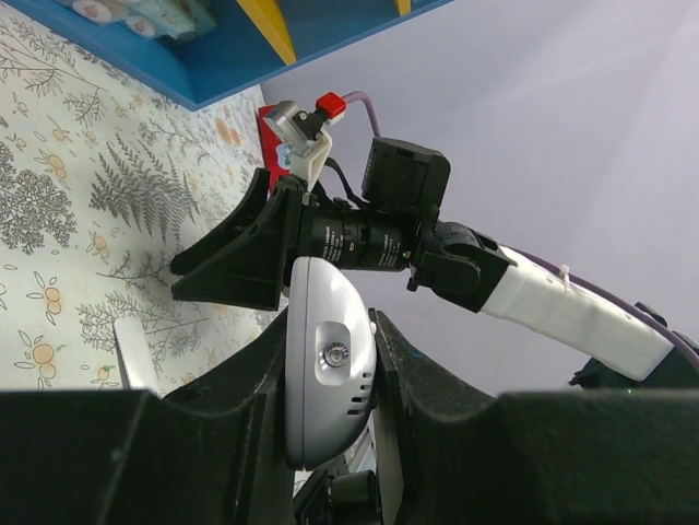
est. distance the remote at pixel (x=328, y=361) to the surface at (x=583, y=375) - 480 millimetres
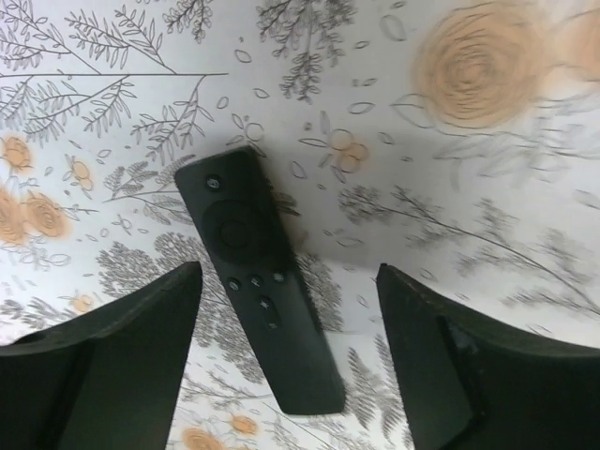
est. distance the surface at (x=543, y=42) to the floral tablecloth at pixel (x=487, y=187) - 48 millimetres
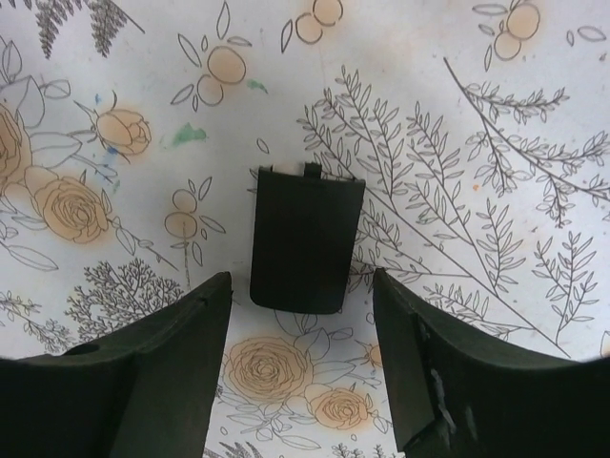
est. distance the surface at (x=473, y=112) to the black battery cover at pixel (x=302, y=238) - 73 millimetres
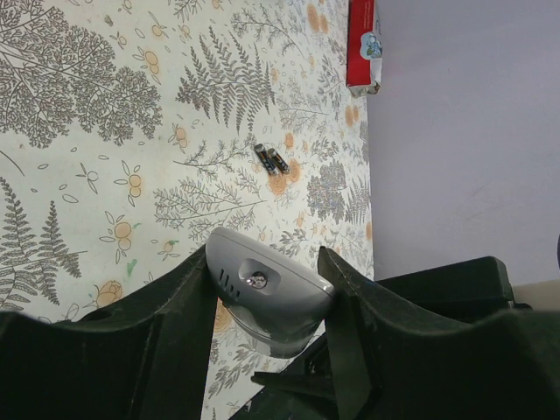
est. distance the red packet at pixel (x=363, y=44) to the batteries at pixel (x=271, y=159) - 369 millimetres
